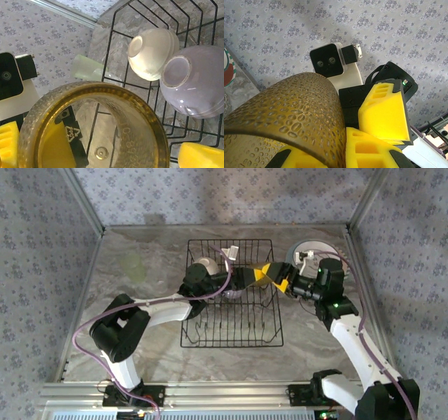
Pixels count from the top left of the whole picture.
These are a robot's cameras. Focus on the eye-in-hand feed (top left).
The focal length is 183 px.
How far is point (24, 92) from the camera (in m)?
0.175
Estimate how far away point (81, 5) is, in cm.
82.2
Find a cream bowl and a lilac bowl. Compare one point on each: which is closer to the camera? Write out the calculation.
Cream bowl: at (152, 52), depth ≈ 34.5 cm
Lilac bowl: at (200, 82), depth ≈ 23.7 cm
Compare the depths: 23.7 < 34.5
Closer to the camera: lilac bowl
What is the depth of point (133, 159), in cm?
8.1
